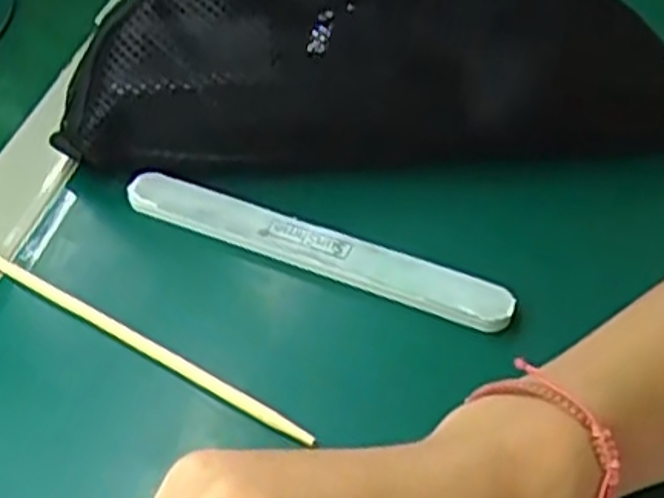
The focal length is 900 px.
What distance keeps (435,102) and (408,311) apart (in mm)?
106

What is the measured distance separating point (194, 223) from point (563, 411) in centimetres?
19.9

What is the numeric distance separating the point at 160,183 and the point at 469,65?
0.147 m

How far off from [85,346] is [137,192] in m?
0.078

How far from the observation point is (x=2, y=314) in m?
0.362

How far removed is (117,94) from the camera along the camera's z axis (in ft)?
1.258

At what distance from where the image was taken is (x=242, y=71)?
38.9cm

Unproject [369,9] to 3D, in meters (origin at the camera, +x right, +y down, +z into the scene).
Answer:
(0.017, -0.106, 0.398)

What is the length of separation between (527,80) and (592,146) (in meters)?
0.052

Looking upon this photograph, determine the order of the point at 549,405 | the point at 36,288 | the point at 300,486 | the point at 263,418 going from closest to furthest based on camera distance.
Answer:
1. the point at 300,486
2. the point at 549,405
3. the point at 263,418
4. the point at 36,288

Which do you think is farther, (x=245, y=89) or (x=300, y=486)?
(x=245, y=89)

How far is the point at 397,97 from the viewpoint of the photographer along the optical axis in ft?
1.355

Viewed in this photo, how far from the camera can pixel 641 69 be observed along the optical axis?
0.400 meters

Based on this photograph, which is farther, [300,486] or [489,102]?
[489,102]

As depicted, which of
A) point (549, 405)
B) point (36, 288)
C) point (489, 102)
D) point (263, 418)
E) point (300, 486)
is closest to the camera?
point (300, 486)

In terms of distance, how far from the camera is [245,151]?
0.400 m

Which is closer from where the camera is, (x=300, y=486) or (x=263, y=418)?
(x=300, y=486)

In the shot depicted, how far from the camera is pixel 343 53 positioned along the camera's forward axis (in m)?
0.402

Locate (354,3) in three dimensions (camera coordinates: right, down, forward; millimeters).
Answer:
(10, -107, 393)

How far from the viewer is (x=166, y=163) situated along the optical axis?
16.07 inches

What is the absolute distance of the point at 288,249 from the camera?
37.5 centimetres

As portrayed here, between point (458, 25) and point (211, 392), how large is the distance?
0.190m

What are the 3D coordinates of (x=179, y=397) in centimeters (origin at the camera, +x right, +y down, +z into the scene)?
(-5.7, 5.5, 33.3)
